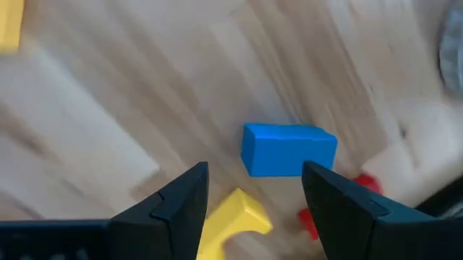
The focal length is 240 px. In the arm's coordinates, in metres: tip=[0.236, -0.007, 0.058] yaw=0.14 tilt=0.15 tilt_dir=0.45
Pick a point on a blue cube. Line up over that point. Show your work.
Blue cube: at (278, 145)
Spot straight below the gripper: (235, 123)
Error right in the image ≈ 0.024 m
Error up in the image ≈ -0.006 m
Image right, in the arm's axes = (cos(yaw), sin(yaw)) = (cos(0.14), sin(0.14)) = (0.990, 0.140)
Image up, in the arm's axes = (-sin(yaw), cos(yaw)) = (-0.140, 0.990)
Move = error right × image right + error up × image up = 0.024 × (0.990, 0.140) + (-0.006) × (-0.140, 0.990) = (0.025, -0.003) m
Target = tip + move = (0.236, -0.007) + (0.025, -0.003) = (0.261, -0.010) m
Length of the move = √(0.025² + (-0.003)²) = 0.025 m
Lined up already (within 0.02 m)? 0.025 ≥ 0.02, so no
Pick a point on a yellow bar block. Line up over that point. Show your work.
Yellow bar block: at (239, 217)
Spot straight below the gripper: (235, 123)
Error right in the image ≈ -0.001 m
Error up in the image ≈ -0.064 m
Image right, in the arm's axes = (cos(yaw), sin(yaw)) = (cos(0.14), sin(0.14)) = (0.990, 0.140)
Image up, in the arm's axes = (-sin(yaw), cos(yaw)) = (-0.140, 0.990)
Move = error right × image right + error up × image up = -0.001 × (0.990, 0.140) + (-0.064) × (-0.140, 0.990) = (0.008, -0.064) m
Target = tip + move = (0.236, -0.007) + (0.008, -0.064) = (0.244, -0.071) m
Length of the move = √(0.008² + (-0.064)²) = 0.064 m
Lined up already (within 0.02 m)? 0.064 ≥ 0.02, so no
